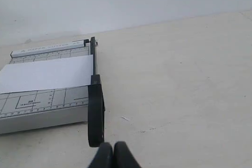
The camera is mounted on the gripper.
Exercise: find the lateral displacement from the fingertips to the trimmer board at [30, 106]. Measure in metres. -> Left by 0.130 metres
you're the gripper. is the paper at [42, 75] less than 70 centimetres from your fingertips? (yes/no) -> Yes
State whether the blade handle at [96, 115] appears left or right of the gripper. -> Left
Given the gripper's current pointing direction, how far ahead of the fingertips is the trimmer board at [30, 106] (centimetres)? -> 24.3 centimetres
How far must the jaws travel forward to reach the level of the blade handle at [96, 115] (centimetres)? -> 16.2 centimetres
